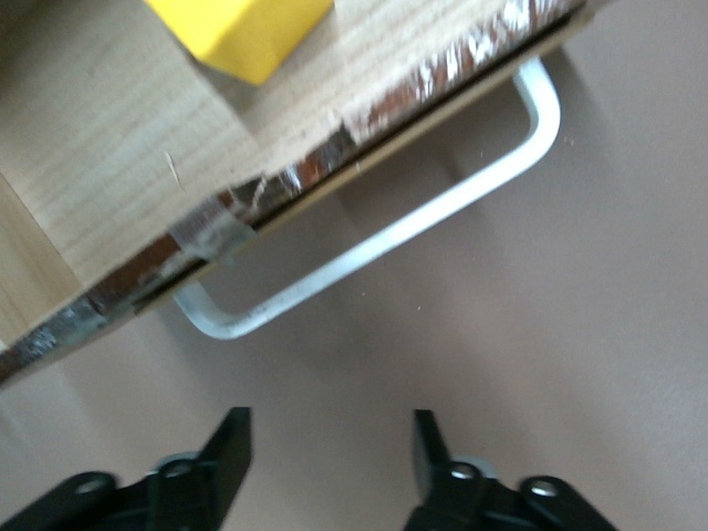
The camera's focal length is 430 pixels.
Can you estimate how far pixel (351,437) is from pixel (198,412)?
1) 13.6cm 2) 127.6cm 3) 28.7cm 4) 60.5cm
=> 1
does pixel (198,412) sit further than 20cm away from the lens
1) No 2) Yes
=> 2
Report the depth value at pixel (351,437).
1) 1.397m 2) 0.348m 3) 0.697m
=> 2
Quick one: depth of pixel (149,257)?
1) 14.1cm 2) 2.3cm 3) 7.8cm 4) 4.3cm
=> 1
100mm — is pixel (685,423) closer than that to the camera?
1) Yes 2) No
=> 2
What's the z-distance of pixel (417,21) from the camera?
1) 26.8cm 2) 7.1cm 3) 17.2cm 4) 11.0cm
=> 3
